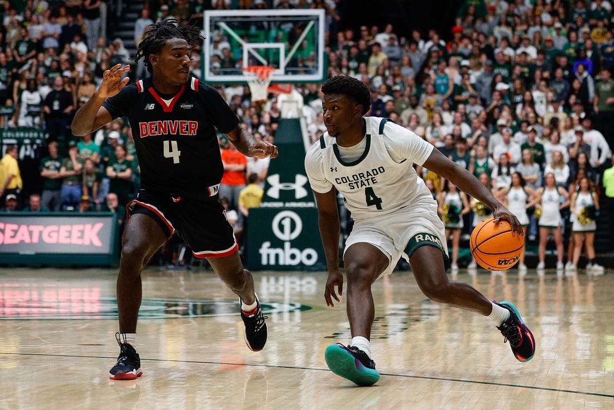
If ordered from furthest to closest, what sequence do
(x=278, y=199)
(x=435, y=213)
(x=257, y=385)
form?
(x=278, y=199) → (x=435, y=213) → (x=257, y=385)

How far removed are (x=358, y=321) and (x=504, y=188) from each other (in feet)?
37.3

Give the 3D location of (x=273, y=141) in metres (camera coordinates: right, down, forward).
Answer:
(-0.63, -1.19, 15.84)

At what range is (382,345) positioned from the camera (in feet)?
20.7

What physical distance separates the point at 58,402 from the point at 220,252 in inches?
62.4

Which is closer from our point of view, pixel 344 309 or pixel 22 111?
pixel 344 309

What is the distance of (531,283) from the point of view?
40.8ft

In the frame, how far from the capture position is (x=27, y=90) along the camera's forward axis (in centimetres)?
1900

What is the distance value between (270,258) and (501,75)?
6831 millimetres

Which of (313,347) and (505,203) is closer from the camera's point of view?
(313,347)

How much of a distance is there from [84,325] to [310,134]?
10.0 metres

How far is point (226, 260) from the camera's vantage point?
562 cm

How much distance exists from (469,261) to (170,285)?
21.6 feet

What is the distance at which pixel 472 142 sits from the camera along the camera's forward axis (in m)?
16.4

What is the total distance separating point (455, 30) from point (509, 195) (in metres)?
5.93

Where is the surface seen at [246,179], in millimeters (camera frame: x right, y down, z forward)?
(-1160, -486, 16312)

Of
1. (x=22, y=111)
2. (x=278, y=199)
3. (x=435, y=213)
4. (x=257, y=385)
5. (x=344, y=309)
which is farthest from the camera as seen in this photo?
(x=22, y=111)

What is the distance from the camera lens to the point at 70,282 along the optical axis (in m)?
12.6

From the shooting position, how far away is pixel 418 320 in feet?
26.0

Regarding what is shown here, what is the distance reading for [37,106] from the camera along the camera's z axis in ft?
61.7

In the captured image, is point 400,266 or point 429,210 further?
point 400,266

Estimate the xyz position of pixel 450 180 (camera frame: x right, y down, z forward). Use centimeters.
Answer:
(88, -15, 523)

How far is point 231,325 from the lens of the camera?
7500mm
